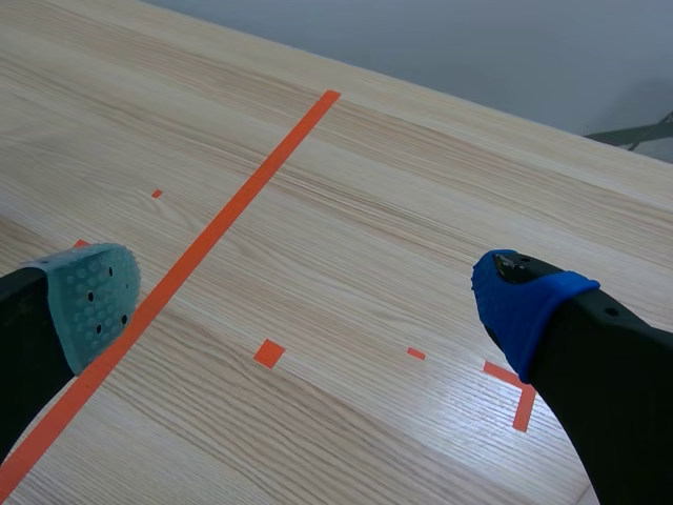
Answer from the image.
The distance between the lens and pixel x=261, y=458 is 30 centimeters.
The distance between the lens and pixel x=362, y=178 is 44 centimeters.
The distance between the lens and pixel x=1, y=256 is 39 centimeters.
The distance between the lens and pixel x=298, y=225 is 41 centimeters.
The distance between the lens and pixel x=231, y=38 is 59 centimeters.
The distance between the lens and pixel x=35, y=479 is 29 centimeters.
